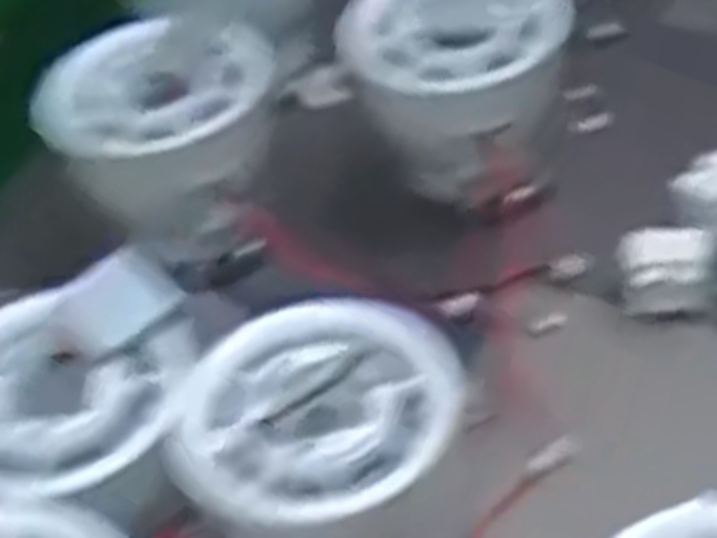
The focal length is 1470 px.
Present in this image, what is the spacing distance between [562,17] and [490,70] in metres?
0.03

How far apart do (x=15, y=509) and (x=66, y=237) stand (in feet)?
0.50

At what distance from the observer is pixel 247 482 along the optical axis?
30.7 cm

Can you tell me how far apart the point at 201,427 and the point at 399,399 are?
42 millimetres

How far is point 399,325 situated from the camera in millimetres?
328

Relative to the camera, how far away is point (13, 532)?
0.30 meters

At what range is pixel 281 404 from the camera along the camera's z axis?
1.040 ft

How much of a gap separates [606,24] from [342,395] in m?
0.20

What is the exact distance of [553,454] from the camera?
355 mm

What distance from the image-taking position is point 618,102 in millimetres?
459

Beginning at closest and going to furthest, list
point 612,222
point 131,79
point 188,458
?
point 188,458, point 131,79, point 612,222

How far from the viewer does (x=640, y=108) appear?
1.501 feet

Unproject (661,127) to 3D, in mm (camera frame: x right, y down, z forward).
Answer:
(95, -45, 457)

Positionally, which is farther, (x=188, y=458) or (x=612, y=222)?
(x=612, y=222)

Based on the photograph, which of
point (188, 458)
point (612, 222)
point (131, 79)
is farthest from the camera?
point (612, 222)

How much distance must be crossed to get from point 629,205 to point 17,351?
0.22 m

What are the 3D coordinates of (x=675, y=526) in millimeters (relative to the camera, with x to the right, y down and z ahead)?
(61, 50, 281)

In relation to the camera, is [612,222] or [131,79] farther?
[612,222]

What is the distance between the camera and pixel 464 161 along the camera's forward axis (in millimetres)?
411

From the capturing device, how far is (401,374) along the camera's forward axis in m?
0.32

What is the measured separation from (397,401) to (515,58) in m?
0.12

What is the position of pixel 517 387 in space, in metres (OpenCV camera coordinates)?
(0.040, 0.030, 0.368)
